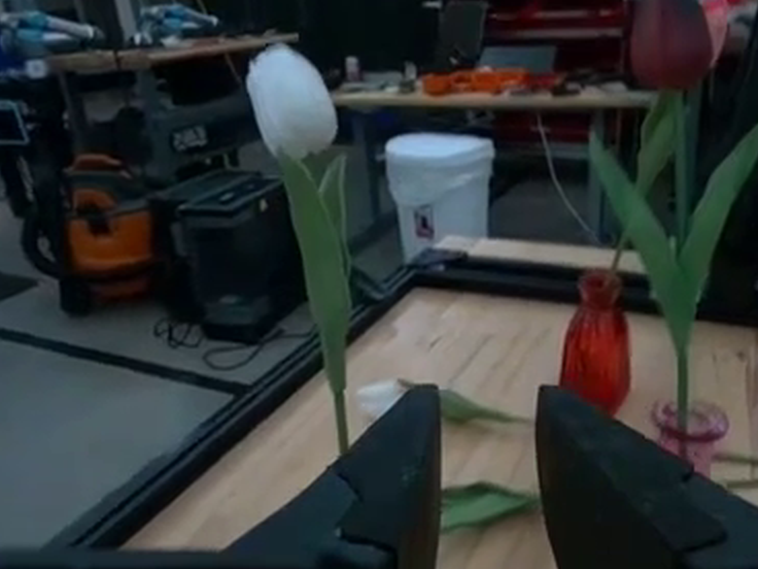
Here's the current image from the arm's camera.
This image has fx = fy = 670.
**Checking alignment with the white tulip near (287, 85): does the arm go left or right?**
Left.

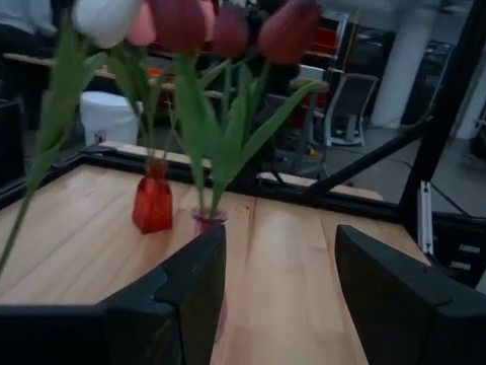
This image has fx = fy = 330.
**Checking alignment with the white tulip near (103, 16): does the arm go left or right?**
Left.

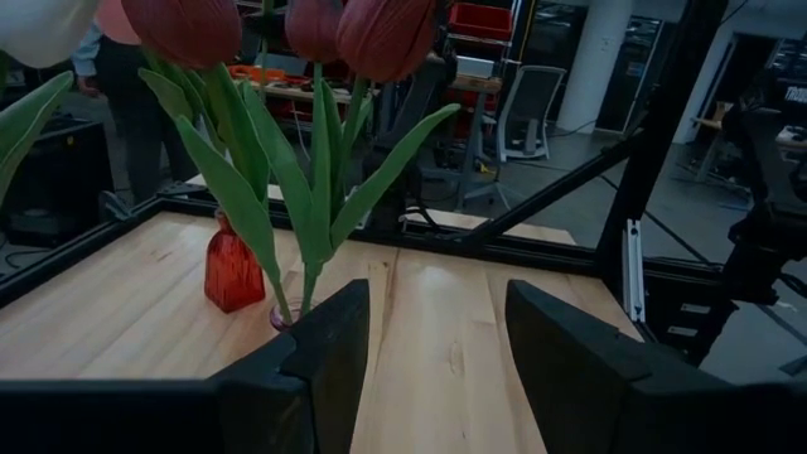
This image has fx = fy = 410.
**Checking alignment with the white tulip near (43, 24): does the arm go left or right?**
Left.

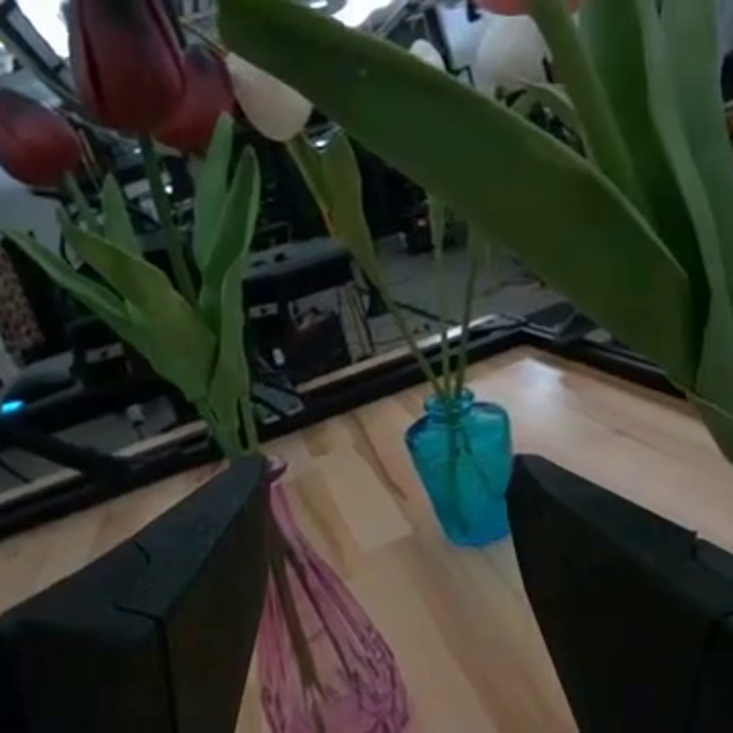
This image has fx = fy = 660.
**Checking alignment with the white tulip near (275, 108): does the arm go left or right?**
Left.

